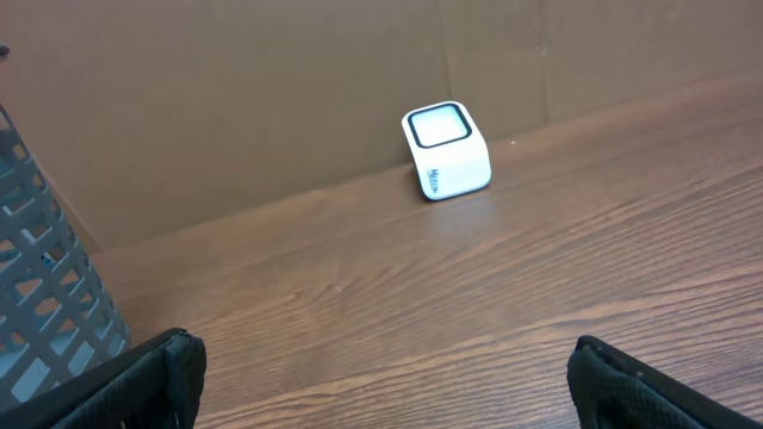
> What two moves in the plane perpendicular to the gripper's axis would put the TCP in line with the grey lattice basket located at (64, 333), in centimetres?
22.7 to the left / 12.3 down
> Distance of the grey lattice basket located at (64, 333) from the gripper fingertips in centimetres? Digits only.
29.2
